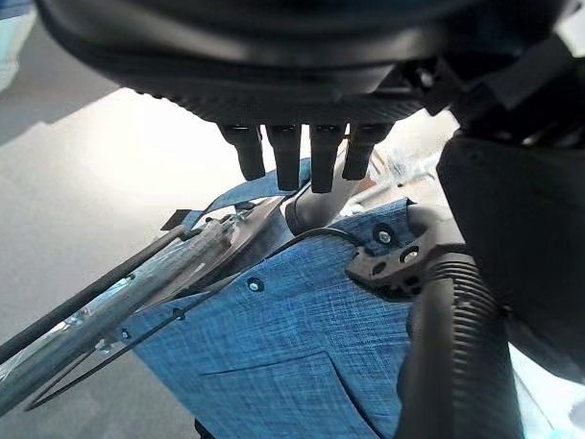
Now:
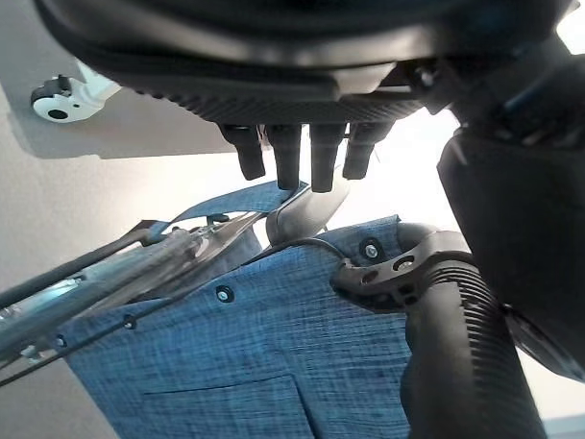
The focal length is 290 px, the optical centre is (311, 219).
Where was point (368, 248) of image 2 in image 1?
moved
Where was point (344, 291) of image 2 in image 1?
moved
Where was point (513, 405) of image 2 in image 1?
on the gripper
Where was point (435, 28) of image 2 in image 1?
on the gripper
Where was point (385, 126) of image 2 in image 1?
on the gripper
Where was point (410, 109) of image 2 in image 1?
on the gripper
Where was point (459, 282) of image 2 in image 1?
on the gripper
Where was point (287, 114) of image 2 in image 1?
on the gripper
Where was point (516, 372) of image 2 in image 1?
on the gripper
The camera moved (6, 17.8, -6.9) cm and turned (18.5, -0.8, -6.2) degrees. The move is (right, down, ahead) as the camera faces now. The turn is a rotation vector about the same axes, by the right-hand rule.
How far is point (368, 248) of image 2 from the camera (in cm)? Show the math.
Same point in image 1: it moved, so can't triangulate
Estimated depth ~ 13.8 cm
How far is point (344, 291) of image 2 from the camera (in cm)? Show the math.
Same point in image 1: it moved, so can't triangulate
Estimated depth ~ 12.8 cm
